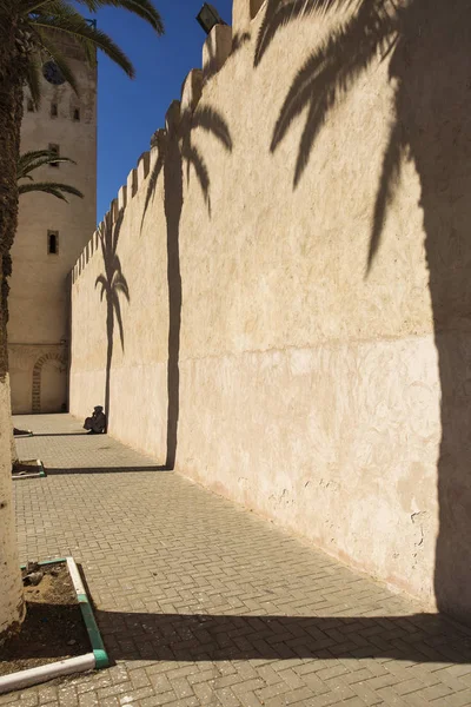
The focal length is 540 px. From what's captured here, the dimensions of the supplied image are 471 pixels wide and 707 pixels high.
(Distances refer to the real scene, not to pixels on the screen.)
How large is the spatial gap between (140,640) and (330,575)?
1.82 m

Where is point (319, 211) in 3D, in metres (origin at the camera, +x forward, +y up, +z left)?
(5.50, 1.44, -0.85)

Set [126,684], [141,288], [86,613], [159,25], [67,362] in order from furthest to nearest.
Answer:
1. [67,362]
2. [141,288]
3. [159,25]
4. [86,613]
5. [126,684]

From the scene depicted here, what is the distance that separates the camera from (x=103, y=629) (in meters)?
3.63

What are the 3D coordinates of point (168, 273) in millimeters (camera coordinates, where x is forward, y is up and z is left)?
(10484, 1535, 1284)

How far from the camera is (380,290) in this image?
4570mm

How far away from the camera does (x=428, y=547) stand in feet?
13.1

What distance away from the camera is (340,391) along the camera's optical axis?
5039 millimetres

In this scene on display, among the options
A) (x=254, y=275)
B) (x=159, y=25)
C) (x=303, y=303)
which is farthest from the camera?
(x=159, y=25)

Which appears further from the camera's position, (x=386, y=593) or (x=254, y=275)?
(x=254, y=275)

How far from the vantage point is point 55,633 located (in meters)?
3.51

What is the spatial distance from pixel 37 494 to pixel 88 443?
6.20 metres

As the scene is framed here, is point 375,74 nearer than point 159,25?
Yes

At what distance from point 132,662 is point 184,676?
0.35m

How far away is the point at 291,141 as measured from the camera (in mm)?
6117

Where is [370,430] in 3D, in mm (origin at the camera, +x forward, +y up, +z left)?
(4633, -658, -1150)

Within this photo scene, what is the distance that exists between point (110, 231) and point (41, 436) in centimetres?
643

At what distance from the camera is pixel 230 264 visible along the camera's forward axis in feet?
25.4

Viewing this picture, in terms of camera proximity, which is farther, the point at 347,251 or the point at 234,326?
the point at 234,326

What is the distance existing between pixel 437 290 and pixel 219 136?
5.36 meters

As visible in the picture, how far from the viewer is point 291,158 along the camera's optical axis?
20.0ft

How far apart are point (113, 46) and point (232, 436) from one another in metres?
8.83

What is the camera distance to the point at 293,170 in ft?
19.8
